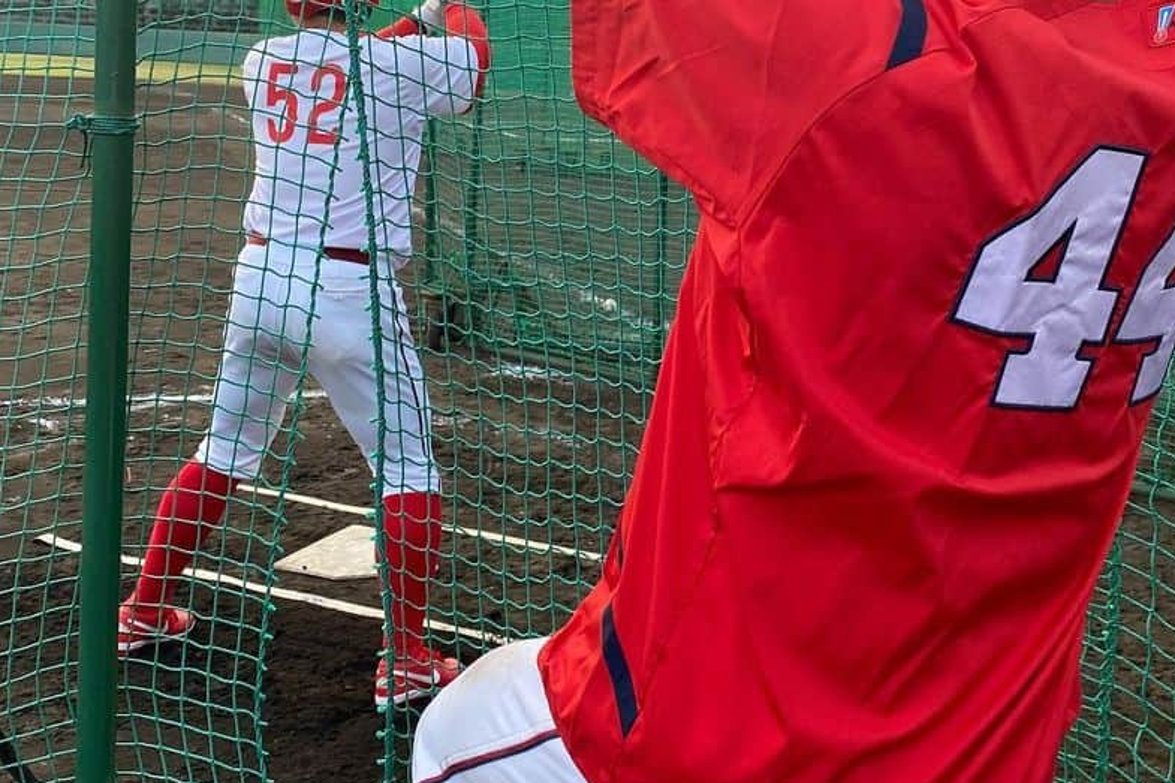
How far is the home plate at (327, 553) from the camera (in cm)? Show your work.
Edges: (276, 563), (376, 556)
Physical size ≈ 37.1 cm
Apparent size = sqrt((376 - 276)^2 + (563 - 556)^2) = 100 px
Focal length ≈ 1610 px
Depth = focal length * physical size / apparent size = 1610 * 37.1 / 100 = 597.3 cm
